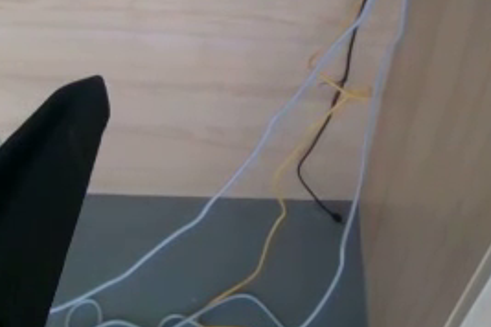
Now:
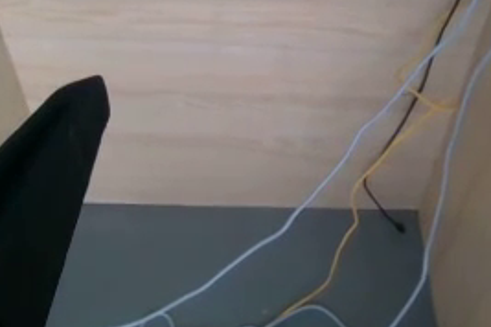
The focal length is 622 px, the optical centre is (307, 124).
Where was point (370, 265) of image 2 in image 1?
[304, 255]
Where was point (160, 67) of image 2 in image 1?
[82, 54]
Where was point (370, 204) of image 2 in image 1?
[305, 195]
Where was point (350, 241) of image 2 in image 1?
[279, 231]
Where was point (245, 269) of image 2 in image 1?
[178, 257]
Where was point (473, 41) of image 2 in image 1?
[389, 29]
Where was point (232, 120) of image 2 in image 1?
[160, 108]
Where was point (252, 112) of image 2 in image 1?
[179, 101]
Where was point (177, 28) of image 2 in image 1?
[93, 15]
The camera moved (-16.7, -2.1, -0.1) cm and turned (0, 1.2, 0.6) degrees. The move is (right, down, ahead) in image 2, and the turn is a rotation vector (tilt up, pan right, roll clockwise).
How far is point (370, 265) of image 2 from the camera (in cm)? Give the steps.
In image 1: (304, 255)
Lens distortion: small
Corrected for the turn = (304, 255) rotated by (0, -1.2, -0.6) degrees = (292, 255)
Disparity in x = 292 − 370 = -78 px
Pixels from centre = 292 − 307 = -15 px
Depth = (focal length × move right − pixels from centre × move ahead) / disparity = (622 × (-16.7) − (-15) × (-0.1)) / (-78) = (-10387.4 − 1.5) / (-78) = -10388.9 / (-78) = 133.2 cm
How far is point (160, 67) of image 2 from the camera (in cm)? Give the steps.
In image 1: (82, 54)
Lens distortion: small
Corrected for the turn = (82, 54) rotated by (0, -1.2, -0.6) degrees = (66, 56)
Disparity in x = 66 − 160 = -94 px
Pixels from centre = 66 − 307 = -241 px
Depth = (focal length × move right − pixels from centre × move ahead) / disparity = (622 × (-16.7) − (-241) × (-0.1)) / (-94) = (-10387.4 − 24.1) / (-94) = -10411.5 / (-94) = 110.8 cm
